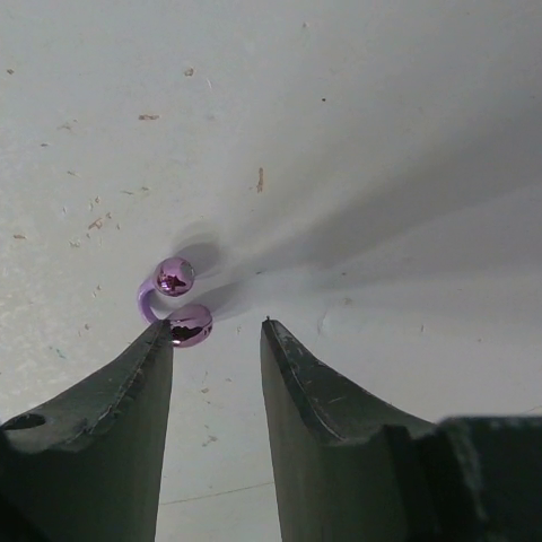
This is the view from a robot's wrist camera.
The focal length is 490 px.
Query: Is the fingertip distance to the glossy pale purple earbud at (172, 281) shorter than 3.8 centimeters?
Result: Yes.
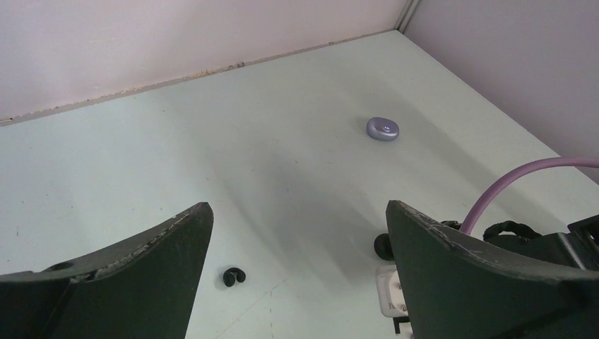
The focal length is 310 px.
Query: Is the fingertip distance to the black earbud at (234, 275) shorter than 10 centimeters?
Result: No.
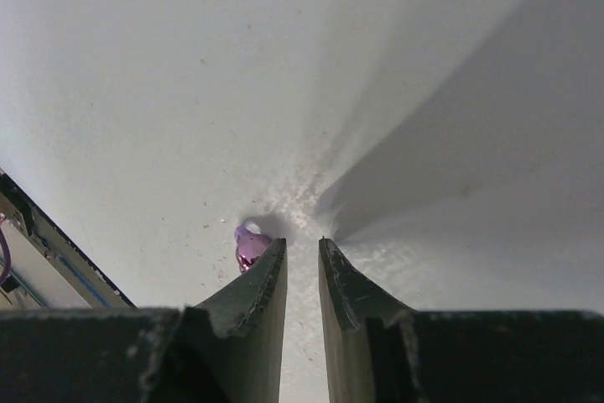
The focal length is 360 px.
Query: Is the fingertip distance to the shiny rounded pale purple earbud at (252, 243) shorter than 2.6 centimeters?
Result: No.
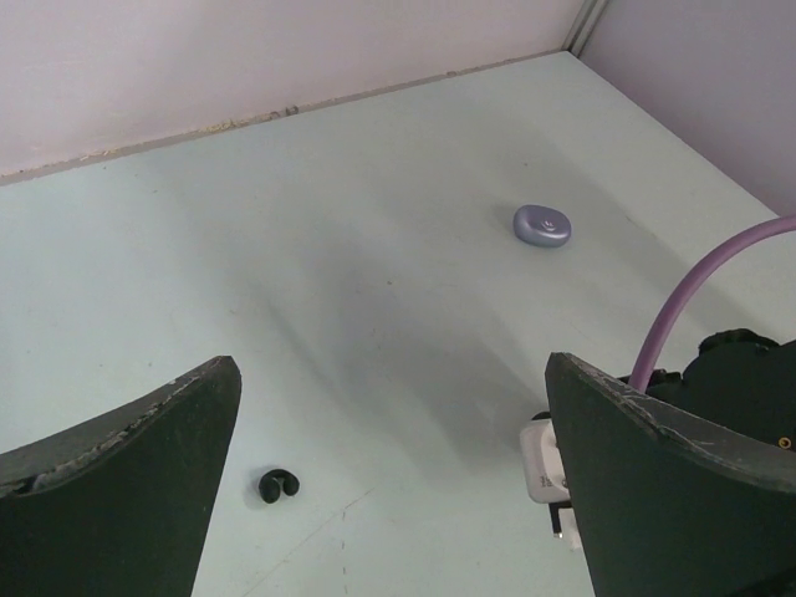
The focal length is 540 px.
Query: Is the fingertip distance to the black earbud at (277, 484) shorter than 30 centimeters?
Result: Yes.
